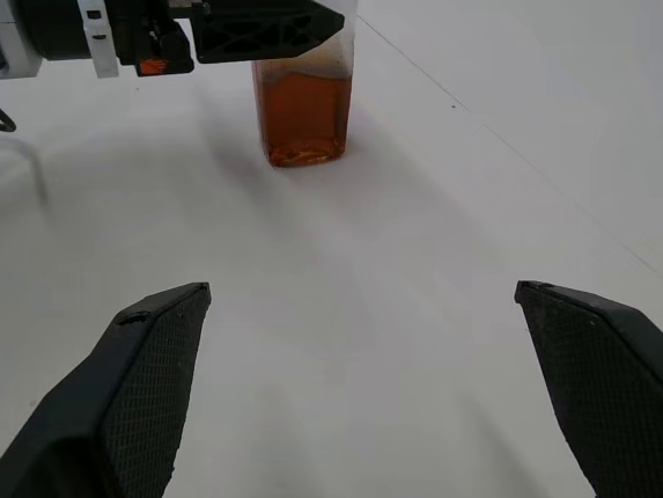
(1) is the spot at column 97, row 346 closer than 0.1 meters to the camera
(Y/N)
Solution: Y.
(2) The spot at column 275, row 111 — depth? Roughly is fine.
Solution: 0.27 meters.
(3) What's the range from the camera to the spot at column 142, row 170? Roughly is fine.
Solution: 0.29 meters.
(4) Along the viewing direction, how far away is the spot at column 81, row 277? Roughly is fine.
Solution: 0.23 meters.
